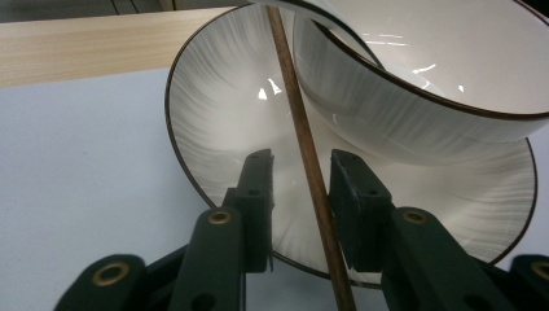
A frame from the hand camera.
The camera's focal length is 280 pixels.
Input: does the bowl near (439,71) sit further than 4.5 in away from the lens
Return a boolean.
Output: true
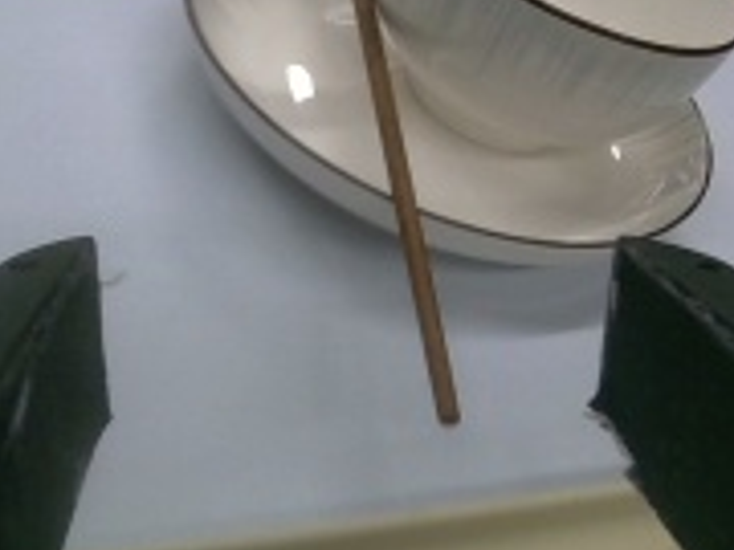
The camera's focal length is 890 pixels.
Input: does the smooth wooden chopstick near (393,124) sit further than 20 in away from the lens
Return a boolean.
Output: false
